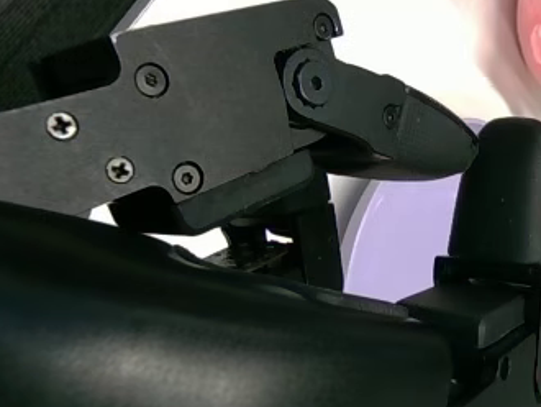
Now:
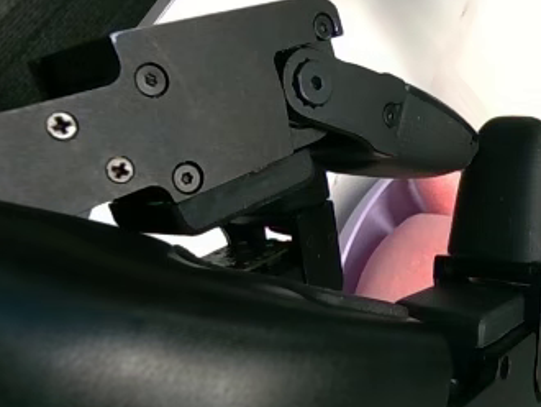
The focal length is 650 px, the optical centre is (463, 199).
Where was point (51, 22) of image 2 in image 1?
[60, 6]
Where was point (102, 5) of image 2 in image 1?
out of view
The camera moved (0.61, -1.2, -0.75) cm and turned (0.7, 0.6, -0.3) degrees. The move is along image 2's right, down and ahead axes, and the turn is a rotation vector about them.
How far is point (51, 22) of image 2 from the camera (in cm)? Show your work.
Match in image 1: (60, 6)
Lens distortion: too large to triangulate
Estimated depth ≈ 88.5 cm
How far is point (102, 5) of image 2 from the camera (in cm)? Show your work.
Match in image 1: out of view, so can't triangulate
Estimated depth ≈ 94.2 cm
